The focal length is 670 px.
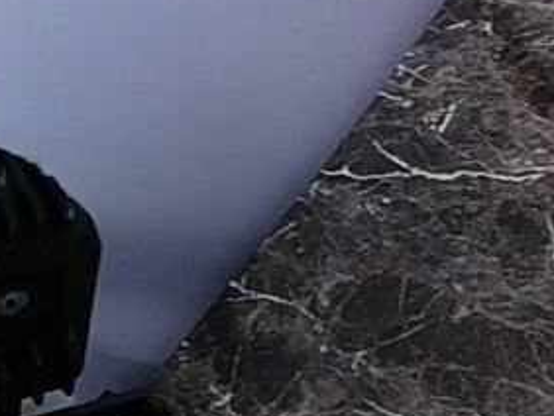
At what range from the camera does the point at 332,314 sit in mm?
604

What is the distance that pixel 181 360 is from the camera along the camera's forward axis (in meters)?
0.70

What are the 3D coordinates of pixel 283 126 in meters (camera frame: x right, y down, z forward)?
(0.009, -0.094, 0.779)

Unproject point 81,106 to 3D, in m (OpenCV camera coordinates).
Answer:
(-0.196, -0.104, 0.657)

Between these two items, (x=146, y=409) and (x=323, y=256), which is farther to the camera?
(x=323, y=256)

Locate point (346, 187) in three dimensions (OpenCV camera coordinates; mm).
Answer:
(74, -22, 710)

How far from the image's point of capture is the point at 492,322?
0.49m

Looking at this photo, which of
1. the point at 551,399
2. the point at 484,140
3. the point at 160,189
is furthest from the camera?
the point at 160,189

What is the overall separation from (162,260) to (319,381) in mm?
256

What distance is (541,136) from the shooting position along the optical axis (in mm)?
569

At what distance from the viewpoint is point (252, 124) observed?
75.9 cm

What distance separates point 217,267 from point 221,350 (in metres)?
0.12

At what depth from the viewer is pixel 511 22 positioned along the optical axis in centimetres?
69.1

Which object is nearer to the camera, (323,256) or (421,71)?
(323,256)

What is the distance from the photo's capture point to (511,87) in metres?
0.63

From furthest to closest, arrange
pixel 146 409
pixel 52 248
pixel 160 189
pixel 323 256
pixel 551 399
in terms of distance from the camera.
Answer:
1. pixel 160 189
2. pixel 323 256
3. pixel 551 399
4. pixel 146 409
5. pixel 52 248

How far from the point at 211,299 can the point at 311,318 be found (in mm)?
194

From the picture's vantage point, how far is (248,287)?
712 millimetres

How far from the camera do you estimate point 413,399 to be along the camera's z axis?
489 mm

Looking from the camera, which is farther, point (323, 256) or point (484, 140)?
point (323, 256)

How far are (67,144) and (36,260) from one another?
1.868ft

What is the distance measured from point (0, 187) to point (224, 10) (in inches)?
24.95

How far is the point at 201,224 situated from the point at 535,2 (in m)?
0.45
